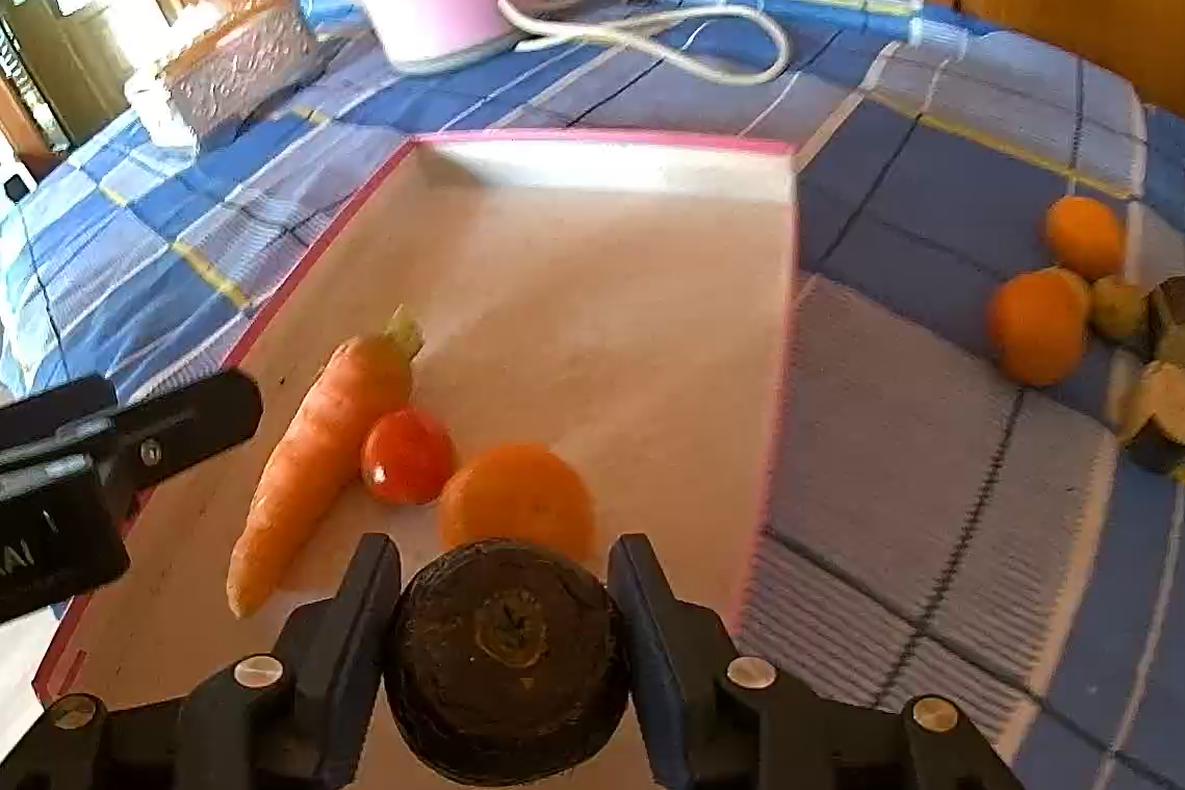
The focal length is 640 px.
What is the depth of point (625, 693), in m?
0.093
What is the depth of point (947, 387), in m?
0.179
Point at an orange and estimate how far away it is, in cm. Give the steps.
Position in the image: (516, 497)
Edge pixels: (442, 490), (595, 508)
Span in pixels = √((595 - 442)² + (508 - 490)²) = 154 px
Real span ≈ 3.9 cm
Distance from the camera = focal length · real span / span in pixels = 640 · 3.9 / 154 = 16.2 cm
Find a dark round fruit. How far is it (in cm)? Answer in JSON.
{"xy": [506, 662], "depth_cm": 9.2}
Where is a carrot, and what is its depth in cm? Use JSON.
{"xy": [319, 460], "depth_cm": 19.2}
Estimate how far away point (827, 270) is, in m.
0.225
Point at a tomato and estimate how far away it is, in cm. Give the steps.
Position in the image: (407, 455)
Edge pixels: (379, 501), (435, 419)
Span in pixels = √((435 - 379)² + (501 - 419)²) = 99 px
Real span ≈ 3.0 cm
Distance from the camera = focal length · real span / span in pixels = 640 · 3.0 / 99 = 19.4 cm
